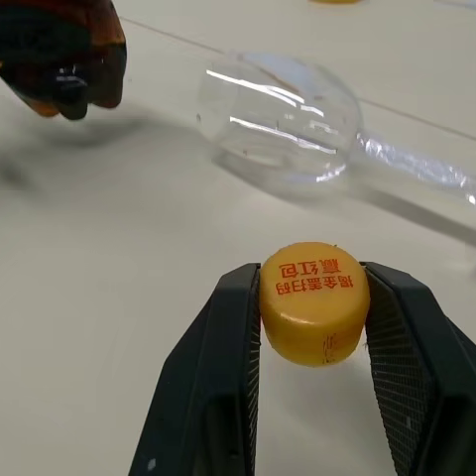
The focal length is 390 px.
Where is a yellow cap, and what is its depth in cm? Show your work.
Pixel: (312, 285)
Edge pixels: (314, 242), (314, 365)
Size in pixels = 365 − 242 = 123 px
Real size ≈ 2.9 cm
Depth = focal length × real size ÷ size in pixels = 390 × 2.9 ÷ 123 = 9.2 cm
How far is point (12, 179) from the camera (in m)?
0.257
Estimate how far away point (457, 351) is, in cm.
6.4
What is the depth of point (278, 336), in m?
0.087
